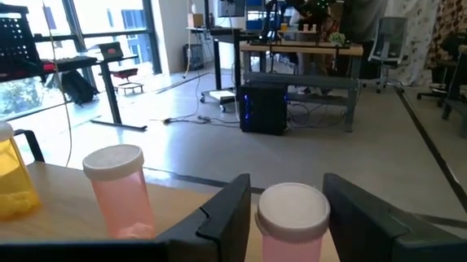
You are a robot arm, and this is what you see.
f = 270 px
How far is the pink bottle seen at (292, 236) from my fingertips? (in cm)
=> 2.6 cm away.
